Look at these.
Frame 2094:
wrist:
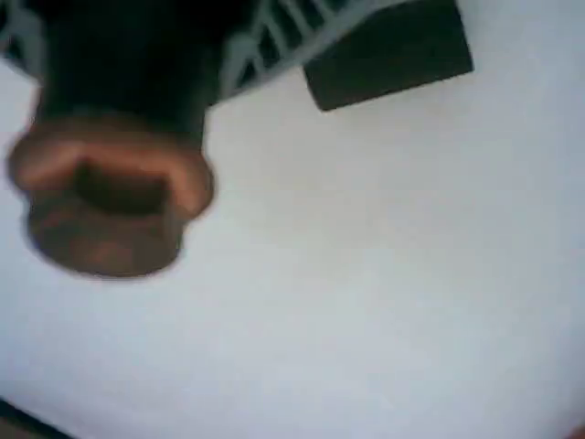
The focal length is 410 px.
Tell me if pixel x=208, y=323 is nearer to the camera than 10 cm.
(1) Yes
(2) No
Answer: (2)
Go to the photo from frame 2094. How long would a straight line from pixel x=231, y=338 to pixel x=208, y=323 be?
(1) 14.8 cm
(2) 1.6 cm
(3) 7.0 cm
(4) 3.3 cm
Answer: (2)
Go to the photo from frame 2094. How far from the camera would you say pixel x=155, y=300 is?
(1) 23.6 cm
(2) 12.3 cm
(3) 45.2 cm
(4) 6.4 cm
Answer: (1)
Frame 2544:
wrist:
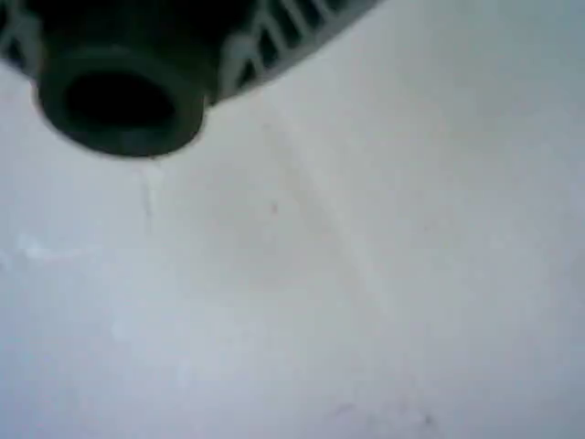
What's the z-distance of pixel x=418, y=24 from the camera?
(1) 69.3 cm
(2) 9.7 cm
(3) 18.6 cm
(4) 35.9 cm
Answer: (3)
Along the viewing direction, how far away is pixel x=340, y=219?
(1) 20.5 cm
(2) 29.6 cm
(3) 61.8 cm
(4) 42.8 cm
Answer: (1)
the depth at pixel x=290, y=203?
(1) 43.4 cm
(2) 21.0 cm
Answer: (2)
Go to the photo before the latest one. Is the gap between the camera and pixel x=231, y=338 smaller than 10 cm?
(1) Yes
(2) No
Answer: (2)
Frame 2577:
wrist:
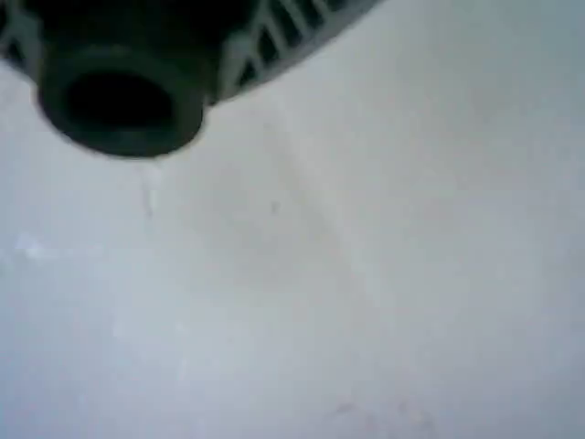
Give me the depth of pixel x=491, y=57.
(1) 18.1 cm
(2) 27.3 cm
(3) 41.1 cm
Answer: (1)
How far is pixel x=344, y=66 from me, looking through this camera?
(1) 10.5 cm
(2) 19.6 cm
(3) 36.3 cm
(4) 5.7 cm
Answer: (2)
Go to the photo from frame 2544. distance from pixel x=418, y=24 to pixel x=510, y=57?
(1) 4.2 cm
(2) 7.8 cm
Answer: (1)
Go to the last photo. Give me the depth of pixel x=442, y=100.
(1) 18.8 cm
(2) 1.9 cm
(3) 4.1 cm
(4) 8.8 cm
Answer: (1)
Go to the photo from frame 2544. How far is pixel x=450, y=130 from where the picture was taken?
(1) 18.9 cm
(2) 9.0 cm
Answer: (1)
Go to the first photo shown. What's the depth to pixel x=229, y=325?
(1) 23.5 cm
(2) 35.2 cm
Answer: (1)
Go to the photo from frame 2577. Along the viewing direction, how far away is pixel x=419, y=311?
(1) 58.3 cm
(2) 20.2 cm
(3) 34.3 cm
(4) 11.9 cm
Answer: (2)
